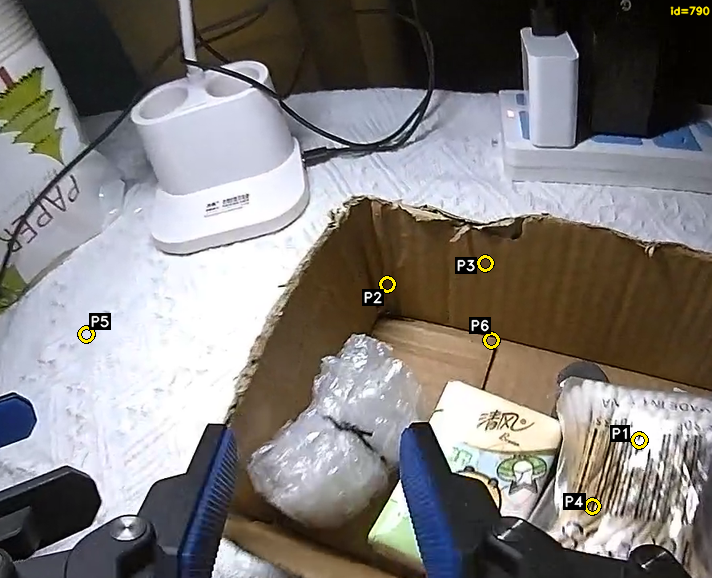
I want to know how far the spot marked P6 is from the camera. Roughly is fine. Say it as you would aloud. twenty-one centimetres
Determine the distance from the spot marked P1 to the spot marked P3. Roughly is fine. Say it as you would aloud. nine centimetres
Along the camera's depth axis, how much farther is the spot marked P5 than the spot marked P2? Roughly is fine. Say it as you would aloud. five centimetres
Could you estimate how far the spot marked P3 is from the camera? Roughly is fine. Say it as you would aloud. nineteen centimetres
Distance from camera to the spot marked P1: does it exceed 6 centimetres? yes
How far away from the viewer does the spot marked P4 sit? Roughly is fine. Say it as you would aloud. eleven centimetres
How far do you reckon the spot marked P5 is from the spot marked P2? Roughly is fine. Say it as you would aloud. eighteen centimetres
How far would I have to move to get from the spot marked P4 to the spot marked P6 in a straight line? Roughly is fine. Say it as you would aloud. ten centimetres
